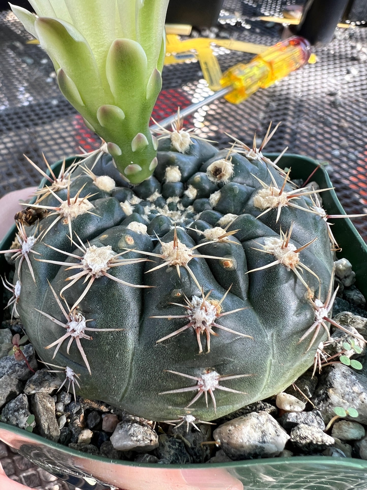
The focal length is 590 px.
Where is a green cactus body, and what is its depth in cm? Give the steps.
Position in the image: (178, 285)
Edge pixels: (21, 290), (330, 278)
Span in the image = sqrt((330 - 21)^2 + (290 - 278)^2) = 309 px
Real span ≈ 8.7 cm
Distance from the camera = focal length * real span / span in the image = 590 * 8.7 / 309 = 16.6 cm
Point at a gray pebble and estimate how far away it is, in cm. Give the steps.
Position in the image: (251, 436)
Edge pixels: (213, 438), (288, 436)
Span in the image = sqrt((288 - 213)^2 + (438 - 436)^2) = 75 px
Real span ≈ 2.2 cm
Distance from the camera = focal length * real span / span in the image = 590 * 2.2 / 75 = 17.3 cm
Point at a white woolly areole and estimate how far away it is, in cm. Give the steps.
Position in the image: (282, 253)
Edge pixels: (264, 239), (298, 263)
Span in the image = sqrt((298 - 264)^2 + (263 - 239)^2) = 42 px
Real span ≈ 1.2 cm
Distance from the camera = focal length * real span / span in the image = 590 * 1.2 / 42 = 16.9 cm
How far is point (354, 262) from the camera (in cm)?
23.4
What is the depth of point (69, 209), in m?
0.179
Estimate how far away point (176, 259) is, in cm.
16.2
